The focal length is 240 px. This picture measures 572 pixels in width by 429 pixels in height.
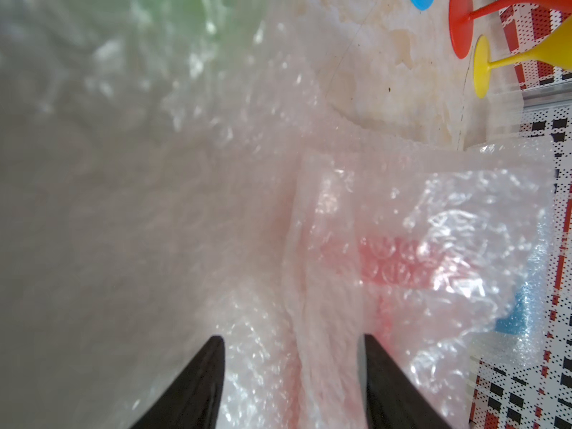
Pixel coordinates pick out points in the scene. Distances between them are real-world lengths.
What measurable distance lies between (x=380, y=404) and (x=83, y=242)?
11.1 cm

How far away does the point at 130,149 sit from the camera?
0.301 ft

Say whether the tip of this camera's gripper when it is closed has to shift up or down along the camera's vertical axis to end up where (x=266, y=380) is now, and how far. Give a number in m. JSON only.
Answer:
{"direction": "down", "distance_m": 0.043}

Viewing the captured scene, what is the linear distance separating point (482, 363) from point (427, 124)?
0.621 meters

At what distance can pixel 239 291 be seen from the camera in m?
0.127

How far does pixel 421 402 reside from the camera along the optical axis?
0.206 ft

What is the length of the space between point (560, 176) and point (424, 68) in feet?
1.820

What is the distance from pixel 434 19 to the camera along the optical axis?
0.228 metres

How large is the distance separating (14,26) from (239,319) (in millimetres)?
130

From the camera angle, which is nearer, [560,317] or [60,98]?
[60,98]

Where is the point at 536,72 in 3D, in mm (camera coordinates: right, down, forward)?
(540, -286, 503)

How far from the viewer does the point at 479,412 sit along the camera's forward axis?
0.556m

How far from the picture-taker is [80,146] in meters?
0.083

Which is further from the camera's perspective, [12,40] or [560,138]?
[560,138]

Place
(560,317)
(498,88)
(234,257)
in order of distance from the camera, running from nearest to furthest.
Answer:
(234,257) < (498,88) < (560,317)

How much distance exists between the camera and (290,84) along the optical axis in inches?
5.22

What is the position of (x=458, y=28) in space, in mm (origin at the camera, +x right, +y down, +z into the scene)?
(191, -193, 260)

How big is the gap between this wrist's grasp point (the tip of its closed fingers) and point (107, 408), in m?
0.076

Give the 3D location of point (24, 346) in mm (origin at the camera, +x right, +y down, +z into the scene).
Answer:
(-86, 40, 81)

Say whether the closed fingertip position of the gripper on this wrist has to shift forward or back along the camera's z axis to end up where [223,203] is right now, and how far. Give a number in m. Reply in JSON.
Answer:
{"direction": "forward", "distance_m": 0.022}

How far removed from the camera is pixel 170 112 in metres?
0.098

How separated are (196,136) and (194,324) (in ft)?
0.265

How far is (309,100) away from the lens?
0.466 feet

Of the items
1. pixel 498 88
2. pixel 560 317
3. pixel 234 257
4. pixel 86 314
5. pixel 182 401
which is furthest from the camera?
pixel 560 317

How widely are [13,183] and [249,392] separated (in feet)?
0.447

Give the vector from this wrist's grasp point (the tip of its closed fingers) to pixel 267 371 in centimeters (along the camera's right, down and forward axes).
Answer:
(-1.3, 3.8, 4.9)

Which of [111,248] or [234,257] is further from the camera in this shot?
[234,257]
